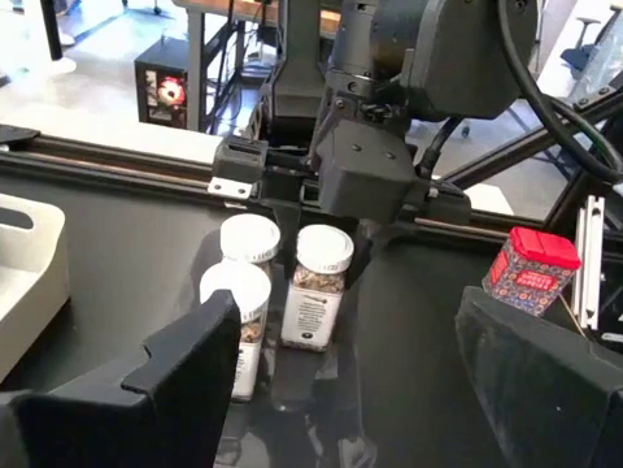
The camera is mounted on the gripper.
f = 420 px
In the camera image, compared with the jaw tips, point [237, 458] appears lower.
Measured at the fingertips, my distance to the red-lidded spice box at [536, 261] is 38.1 centimetres.
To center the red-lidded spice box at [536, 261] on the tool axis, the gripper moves 21.8 centimetres right and 11.1 centimetres down.
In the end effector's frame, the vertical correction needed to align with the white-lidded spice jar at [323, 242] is 5.8 centimetres down.
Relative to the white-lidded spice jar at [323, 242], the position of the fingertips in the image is lower.
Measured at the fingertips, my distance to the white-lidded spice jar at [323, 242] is 21.4 centimetres.
